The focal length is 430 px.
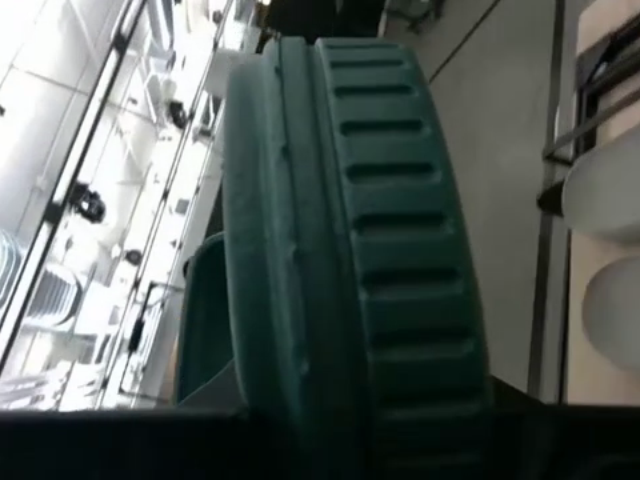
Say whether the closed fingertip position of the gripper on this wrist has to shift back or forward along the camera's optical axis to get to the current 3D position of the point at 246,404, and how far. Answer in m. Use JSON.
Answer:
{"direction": "back", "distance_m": 0.052}

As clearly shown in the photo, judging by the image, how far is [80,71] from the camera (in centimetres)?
351.4

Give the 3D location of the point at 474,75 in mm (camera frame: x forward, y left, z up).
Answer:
(3051, -1058, 1139)

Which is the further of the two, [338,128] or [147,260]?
[147,260]

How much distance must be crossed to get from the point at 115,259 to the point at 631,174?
187.11 inches

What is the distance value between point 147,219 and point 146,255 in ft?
1.276

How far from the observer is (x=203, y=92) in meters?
4.838

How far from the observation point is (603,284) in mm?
311

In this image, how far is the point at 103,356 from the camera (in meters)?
4.235

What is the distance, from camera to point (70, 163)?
246.4 cm

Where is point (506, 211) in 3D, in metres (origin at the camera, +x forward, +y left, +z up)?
(2.321, -0.970, 0.150)

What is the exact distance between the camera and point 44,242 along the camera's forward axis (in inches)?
92.88

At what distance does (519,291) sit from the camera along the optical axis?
205.3 centimetres

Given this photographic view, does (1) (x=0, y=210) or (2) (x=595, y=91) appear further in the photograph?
(1) (x=0, y=210)

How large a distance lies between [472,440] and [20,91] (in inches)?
149.36

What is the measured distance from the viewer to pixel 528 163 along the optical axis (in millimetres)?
2237

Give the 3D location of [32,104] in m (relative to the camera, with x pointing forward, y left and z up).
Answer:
(3.093, 2.155, 1.015)

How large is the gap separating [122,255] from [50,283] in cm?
106.6

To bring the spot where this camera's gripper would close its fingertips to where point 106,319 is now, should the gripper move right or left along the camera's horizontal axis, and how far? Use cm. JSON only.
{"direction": "left", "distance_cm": 222.0}

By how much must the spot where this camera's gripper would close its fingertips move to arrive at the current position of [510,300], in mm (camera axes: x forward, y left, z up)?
(1989, -894, -268)

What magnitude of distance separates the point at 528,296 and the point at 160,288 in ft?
11.945

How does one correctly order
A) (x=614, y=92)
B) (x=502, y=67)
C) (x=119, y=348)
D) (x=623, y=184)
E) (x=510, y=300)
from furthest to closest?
(x=119, y=348), (x=502, y=67), (x=510, y=300), (x=614, y=92), (x=623, y=184)

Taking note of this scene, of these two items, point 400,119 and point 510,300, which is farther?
point 510,300

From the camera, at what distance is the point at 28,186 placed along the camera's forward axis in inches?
125.77

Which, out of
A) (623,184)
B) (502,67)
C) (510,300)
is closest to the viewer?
(623,184)

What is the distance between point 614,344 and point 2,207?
368.8 cm

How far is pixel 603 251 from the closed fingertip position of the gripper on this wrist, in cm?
30.0
